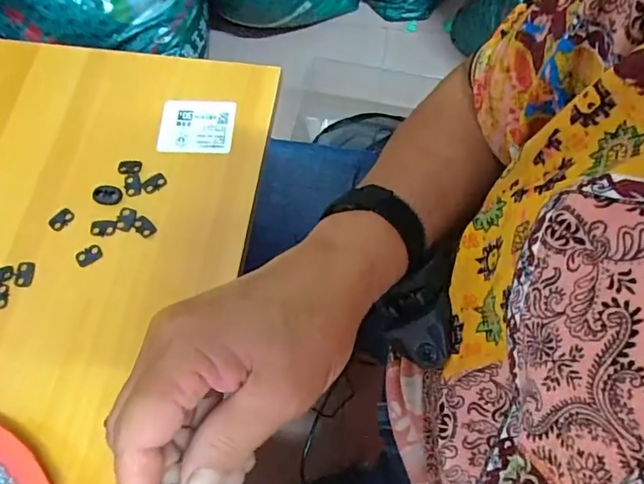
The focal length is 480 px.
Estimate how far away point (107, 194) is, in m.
0.364
